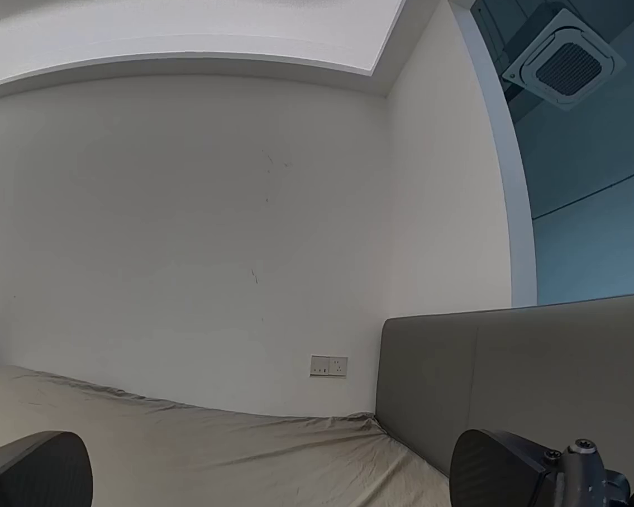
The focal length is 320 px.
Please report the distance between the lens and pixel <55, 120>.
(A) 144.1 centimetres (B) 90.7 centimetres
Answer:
(A) 144.1 centimetres
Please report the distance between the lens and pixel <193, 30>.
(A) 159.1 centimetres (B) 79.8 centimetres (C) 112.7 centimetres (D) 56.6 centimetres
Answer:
(A) 159.1 centimetres
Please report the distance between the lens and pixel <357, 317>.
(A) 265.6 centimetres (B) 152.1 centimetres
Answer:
(B) 152.1 centimetres
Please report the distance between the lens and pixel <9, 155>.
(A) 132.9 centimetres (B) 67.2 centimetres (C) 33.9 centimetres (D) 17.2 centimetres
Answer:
(A) 132.9 centimetres
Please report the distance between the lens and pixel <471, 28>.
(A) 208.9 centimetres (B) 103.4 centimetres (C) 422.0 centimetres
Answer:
(B) 103.4 centimetres
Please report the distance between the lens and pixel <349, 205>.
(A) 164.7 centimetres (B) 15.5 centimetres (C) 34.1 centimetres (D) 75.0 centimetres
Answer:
(A) 164.7 centimetres
